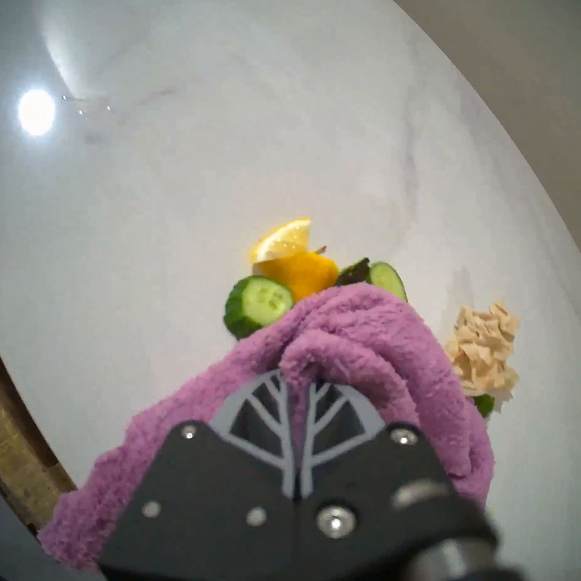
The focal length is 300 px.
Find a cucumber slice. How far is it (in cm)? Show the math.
Pixel: (257, 301)
Opposite edges: (223, 319), (285, 286)
Apparent span = √((285 − 223)² + (319 − 286)²) = 70 px
True span ≈ 2.8 cm
Depth = focal length × true span ÷ apparent span = 300 × 2.8 ÷ 70 = 12.0 cm
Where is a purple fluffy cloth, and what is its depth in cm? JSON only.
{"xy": [357, 336], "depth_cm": 10.4}
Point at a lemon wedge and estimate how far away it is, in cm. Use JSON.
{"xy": [287, 239], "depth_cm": 12.2}
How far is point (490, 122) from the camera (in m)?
0.530
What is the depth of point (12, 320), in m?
0.077
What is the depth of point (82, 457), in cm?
7.5
